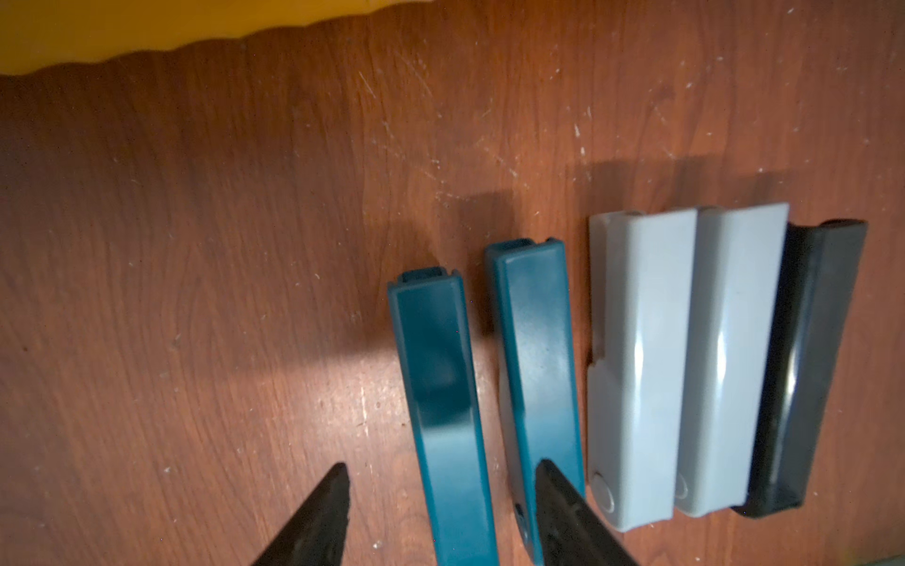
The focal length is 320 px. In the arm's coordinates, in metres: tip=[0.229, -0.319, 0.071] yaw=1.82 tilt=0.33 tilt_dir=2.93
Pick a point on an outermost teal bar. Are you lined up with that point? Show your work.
Outermost teal bar: at (435, 392)
Spot straight below the gripper: (438, 416)
Offset right in the image ≈ -0.001 m
Offset up in the image ≈ 0.009 m
Image right, in the arm's axes = (cos(yaw), sin(yaw)) = (cos(1.82), sin(1.82)) = (-0.247, 0.969)
Image up, in the arm's axes = (-sin(yaw), cos(yaw)) = (-0.969, -0.247)
Move = offset right × image right + offset up × image up = -0.001 × (-0.247, 0.969) + 0.009 × (-0.969, -0.247) = (-0.008, -0.003) m
Target = tip + move = (0.229, -0.319) + (-0.008, -0.003) = (0.221, -0.322) m
Distance to move = √((-0.008)² + (-0.003)²) = 0.009 m
Lined up (within 0.02 m)? 0.009 < 0.02, so yes
